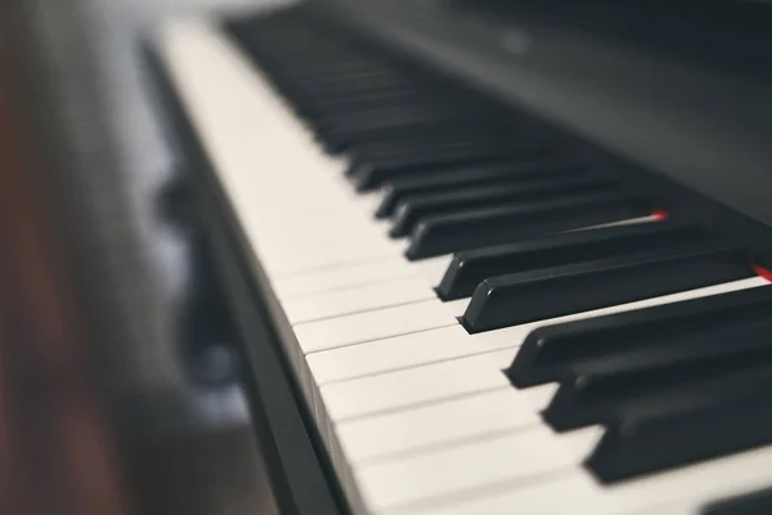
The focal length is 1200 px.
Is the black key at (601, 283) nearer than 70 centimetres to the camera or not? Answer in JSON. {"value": true}
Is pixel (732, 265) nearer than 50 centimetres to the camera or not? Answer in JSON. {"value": true}
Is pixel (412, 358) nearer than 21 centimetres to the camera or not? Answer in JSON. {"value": false}
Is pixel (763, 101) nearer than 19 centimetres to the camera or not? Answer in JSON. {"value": false}
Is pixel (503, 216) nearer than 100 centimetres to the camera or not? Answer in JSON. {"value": true}
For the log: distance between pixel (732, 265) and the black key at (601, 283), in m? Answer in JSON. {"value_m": 0.04}
